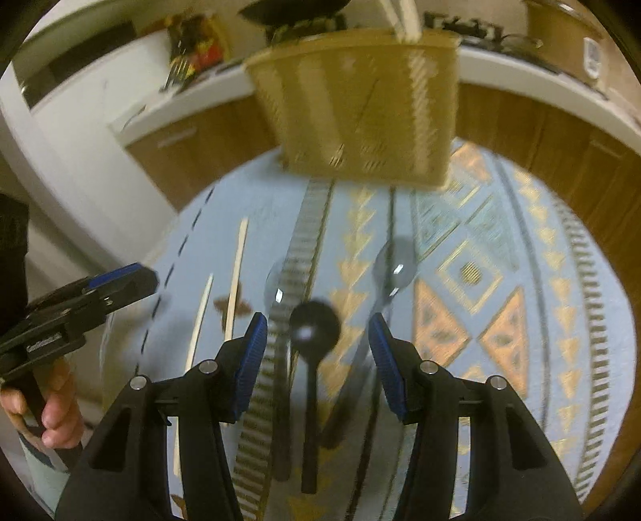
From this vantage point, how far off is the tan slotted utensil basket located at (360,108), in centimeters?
16.9 cm

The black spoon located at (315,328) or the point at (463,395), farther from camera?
The black spoon located at (315,328)

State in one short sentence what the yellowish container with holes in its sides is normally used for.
It is used for holding and storing small items such as kitchen utensils.

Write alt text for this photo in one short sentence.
Dark spoons and thin sticks lie on a blue patterned cloth in front of a yellowish basket in a kitchen.

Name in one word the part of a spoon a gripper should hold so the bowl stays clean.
Handle

